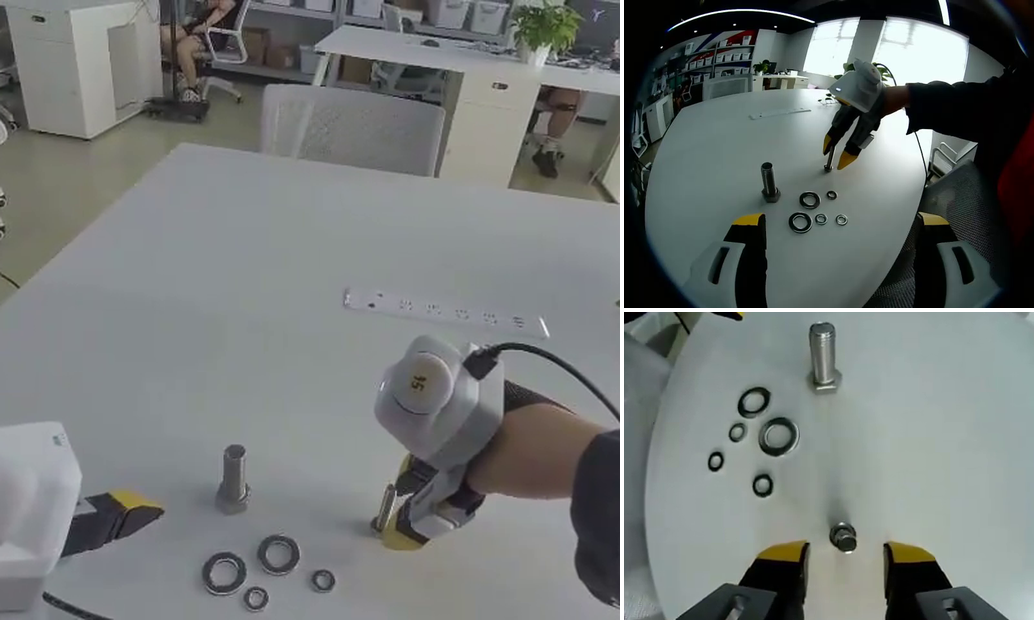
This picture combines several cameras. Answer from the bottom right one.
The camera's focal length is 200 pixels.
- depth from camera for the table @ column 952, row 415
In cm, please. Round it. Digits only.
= 17
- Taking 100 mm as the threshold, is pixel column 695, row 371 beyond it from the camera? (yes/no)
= Yes.
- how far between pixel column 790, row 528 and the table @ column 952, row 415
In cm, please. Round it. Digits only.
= 19
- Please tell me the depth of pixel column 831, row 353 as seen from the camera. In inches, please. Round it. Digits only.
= 5
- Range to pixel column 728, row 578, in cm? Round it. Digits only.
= 13
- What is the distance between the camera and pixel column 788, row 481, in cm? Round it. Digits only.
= 16
